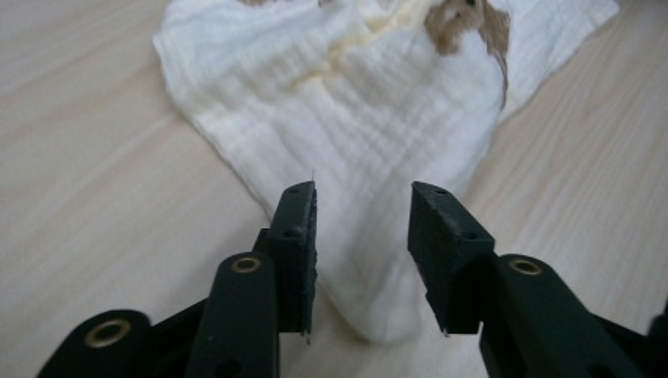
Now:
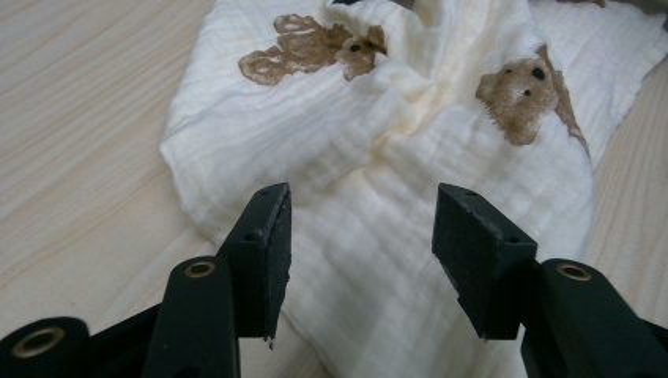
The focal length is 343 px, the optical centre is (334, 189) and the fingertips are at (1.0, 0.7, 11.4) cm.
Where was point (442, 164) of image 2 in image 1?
[384, 70]
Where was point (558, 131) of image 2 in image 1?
[477, 46]
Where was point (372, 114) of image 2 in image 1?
[331, 24]
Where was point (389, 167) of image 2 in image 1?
[343, 75]
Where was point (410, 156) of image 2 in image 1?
[359, 62]
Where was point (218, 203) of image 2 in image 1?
[196, 86]
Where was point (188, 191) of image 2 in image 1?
[173, 75]
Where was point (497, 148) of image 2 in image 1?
[428, 58]
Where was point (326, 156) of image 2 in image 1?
[289, 56]
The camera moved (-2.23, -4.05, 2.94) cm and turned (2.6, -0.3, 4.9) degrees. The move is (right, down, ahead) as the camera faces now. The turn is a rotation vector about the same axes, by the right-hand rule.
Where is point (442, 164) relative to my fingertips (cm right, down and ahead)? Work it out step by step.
Match in image 1: (384, 70)
Lens distortion: small
With the camera's turn undone = (384, 70) rotated by (-2.6, 0.3, -4.9) degrees = (376, 83)
Shift in y = 83 − 164 = -81 px
Pixels from centre = 83 − 189 = -106 px
Depth = (focal length × move down − pixels from centre × move ahead) ÷ shift = (343 × (-4.05) − (-106) × 2.94) ÷ (-81) = (-1389.15 − (-311.64)) ÷ (-81) = -1077.51 ÷ (-81) = 13.3 cm
Right of the camera = (x − centre x) × depth ÷ focal length = (442 − 334) × 13.3 ÷ 343 = 4.2 cm
Down from the camera = (y − centre y) × depth ÷ focal length = (164 − 189) × 13.3 ÷ 343 = -1.0 cm
From the fingertips = (right, down, depth) − fingertips = (4.2, -1.0, 13.3) − (1.0, 0.7, 11.4) = (3.2, -1.7, 1.9) cm
Would closing now pinch that exact spot? no
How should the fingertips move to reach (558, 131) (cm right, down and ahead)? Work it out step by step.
Match in image 1: (477, 46)
Lens distortion: small
With the camera's turn undone = (477, 46) rotated by (-2.6, 0.3, -4.9) degrees = (465, 52)
Shift in x = 465 − 558 = -93 px
Pixels from centre = 465 − 334 = 131 px
Depth = (focal length × move right − pixels from centre × move ahead) ÷ shift = (343 × (-2.23) − 131 × 2.94) ÷ (-93) = (-764.89 − 385.14) ÷ (-93) = -1150.03 ÷ (-93) = 12.4 cm
Right of the camera = (x − centre x) × depth ÷ focal length = (558 − 334) × 12.4 ÷ 343 = 8.1 cm
Down from the camera = (y − centre y) × depth ÷ focal length = (131 − 189) × 12.4 ÷ 343 = -2.1 cm
From the fingertips = (right, down, depth) − fingertips = (8.1, -2.1, 12.4) − (1.0, 0.7, 11.4) = (7.1, -2.8, 1.0) cm
Would closing now pinch that exact spot? no
